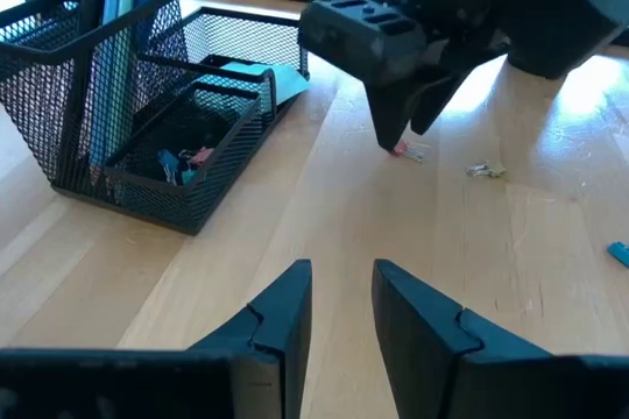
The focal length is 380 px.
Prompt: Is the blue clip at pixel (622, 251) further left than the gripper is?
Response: No

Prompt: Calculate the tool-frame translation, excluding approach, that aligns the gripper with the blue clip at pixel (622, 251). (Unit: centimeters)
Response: Go 17.4 cm right and 4.0 cm down.

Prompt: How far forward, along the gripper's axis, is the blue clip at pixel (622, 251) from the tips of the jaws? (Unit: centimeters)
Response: Roughly 10.1 cm ahead of the tips.

